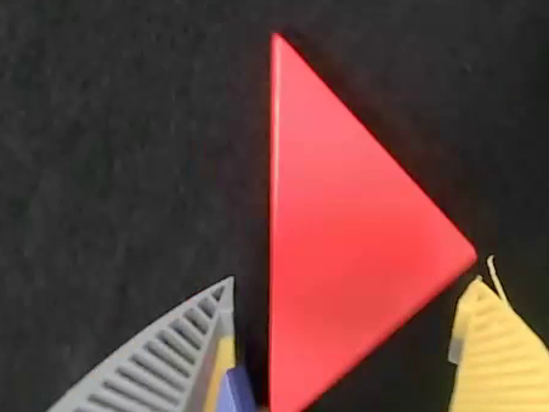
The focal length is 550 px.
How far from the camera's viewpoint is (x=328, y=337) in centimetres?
13.9

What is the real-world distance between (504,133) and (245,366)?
8.9cm

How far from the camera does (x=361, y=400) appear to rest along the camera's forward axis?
15.1 cm

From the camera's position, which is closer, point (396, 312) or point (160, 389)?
point (160, 389)

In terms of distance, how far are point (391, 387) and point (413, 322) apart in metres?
0.02

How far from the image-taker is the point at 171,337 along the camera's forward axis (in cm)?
10.4

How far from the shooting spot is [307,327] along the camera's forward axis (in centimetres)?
13.8

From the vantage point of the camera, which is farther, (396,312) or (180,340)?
(396,312)

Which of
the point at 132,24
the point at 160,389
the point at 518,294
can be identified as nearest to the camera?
the point at 160,389

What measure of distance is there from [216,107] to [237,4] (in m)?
0.02

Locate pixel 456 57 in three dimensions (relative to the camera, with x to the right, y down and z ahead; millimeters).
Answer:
(42, -34, 128)

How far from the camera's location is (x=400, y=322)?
0.15 meters

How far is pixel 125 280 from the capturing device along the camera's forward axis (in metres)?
0.13

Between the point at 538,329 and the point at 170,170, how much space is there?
109 millimetres

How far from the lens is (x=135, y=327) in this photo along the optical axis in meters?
0.14

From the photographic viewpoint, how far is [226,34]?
12.1cm

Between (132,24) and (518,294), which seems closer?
(132,24)

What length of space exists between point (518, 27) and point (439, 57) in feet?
0.06

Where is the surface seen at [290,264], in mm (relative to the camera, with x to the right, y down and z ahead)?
(4, 14, 133)

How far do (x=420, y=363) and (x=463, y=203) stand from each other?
46 mm

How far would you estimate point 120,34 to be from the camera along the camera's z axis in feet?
0.39

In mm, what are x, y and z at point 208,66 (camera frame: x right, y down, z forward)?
(-15, -31, 122)

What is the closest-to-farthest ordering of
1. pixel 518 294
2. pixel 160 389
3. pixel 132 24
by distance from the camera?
pixel 160 389, pixel 132 24, pixel 518 294
